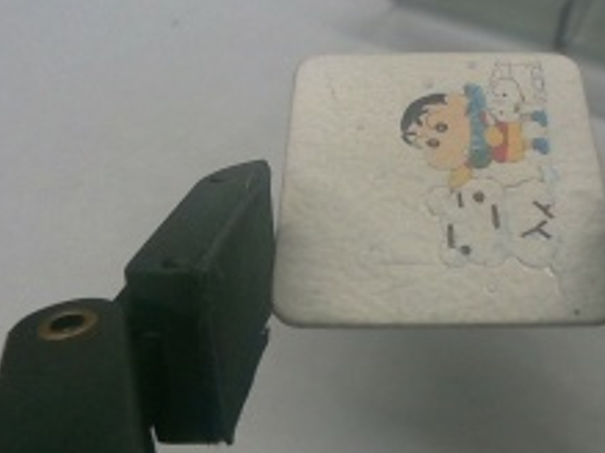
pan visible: no
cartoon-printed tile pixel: 448,191
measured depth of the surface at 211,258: 7.1 centimeters
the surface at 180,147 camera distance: 19.6 centimeters
